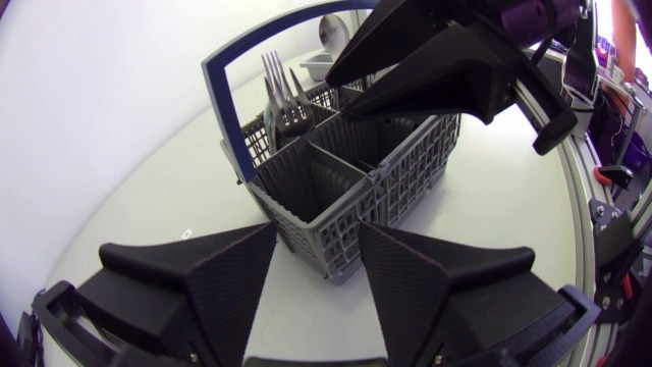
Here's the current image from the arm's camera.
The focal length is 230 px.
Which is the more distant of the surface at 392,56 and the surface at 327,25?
The surface at 327,25

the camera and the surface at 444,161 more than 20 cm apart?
Yes

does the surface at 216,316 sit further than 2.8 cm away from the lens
Yes

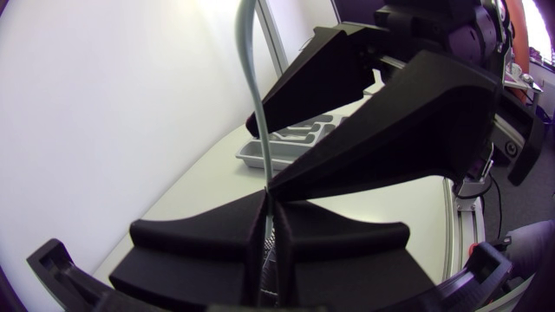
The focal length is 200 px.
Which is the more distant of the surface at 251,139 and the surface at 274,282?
The surface at 251,139

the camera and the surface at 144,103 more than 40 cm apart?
Yes

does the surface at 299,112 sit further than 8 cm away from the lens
Yes

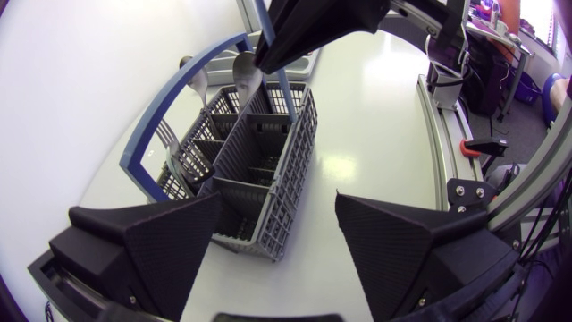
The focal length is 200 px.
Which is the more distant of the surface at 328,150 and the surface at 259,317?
The surface at 328,150

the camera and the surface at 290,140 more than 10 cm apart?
Yes

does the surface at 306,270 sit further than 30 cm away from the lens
No

